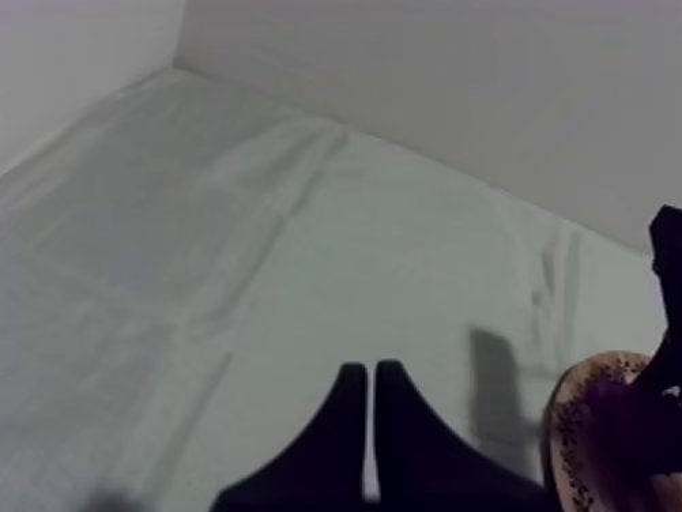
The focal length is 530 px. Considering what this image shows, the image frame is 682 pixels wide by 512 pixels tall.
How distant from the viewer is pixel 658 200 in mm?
639

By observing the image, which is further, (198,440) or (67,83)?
(67,83)

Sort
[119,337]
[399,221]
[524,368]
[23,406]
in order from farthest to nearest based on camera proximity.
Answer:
[399,221]
[524,368]
[119,337]
[23,406]

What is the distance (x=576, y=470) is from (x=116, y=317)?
34.3 centimetres

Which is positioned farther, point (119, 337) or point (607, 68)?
point (607, 68)

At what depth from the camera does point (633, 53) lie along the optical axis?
21.64 inches

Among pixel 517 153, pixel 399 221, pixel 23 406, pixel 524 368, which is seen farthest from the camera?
pixel 517 153

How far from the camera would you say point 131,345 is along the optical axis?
332 mm

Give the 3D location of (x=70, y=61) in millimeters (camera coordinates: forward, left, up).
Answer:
(472, 285, 203)

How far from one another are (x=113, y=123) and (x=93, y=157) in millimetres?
77

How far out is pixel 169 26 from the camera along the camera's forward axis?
0.633 metres

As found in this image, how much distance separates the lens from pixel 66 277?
0.358m

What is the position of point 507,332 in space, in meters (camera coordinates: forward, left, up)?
(0.454, -0.149, -0.069)

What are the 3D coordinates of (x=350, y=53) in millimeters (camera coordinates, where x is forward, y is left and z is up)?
(630, -11, 254)

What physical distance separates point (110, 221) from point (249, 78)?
13.41 inches

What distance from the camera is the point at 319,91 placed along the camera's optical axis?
66.3 centimetres

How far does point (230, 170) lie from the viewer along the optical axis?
1.727ft

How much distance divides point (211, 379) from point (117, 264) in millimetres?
127

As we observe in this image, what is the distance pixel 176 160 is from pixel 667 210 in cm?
45.4

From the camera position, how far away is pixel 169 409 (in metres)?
0.304

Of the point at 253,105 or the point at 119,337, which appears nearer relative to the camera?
the point at 119,337

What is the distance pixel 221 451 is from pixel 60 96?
410 millimetres

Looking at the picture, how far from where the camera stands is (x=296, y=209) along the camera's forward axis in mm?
501
